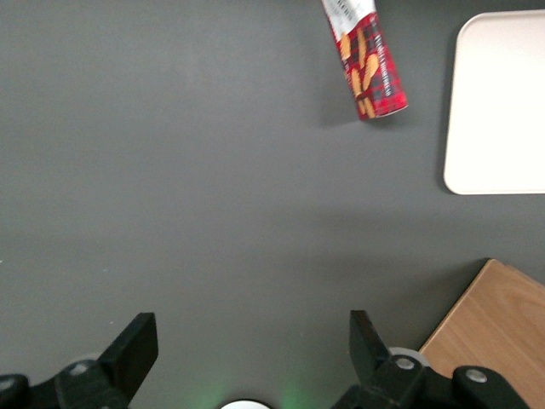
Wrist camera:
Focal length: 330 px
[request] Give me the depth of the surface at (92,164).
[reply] 570 mm
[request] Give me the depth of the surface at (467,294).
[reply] 571 mm
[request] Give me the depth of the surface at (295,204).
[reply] 567 mm
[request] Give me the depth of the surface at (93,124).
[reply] 553 mm
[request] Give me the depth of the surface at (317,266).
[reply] 593 mm
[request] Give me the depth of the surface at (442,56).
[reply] 499 mm
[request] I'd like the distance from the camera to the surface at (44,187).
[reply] 585 mm
